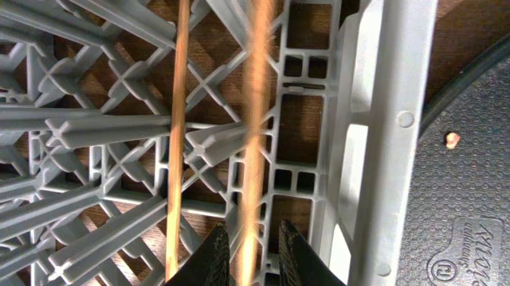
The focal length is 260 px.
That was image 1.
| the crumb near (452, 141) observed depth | 147 mm. |
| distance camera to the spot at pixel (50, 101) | 183 mm. |
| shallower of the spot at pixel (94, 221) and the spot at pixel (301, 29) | The spot at pixel (301, 29). |
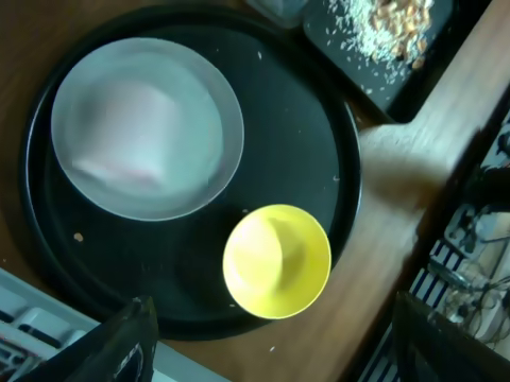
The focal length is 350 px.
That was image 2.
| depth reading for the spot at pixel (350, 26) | 436 mm. |
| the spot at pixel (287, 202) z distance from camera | 413 mm. |
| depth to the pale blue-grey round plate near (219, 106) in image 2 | 391 mm. |
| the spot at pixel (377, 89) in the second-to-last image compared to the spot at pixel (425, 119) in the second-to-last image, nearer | The spot at pixel (377, 89) in the second-to-last image. |
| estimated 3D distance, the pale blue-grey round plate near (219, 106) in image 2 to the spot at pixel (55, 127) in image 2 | 163 mm. |
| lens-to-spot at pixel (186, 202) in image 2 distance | 376 mm. |
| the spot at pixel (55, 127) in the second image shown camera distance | 342 mm. |
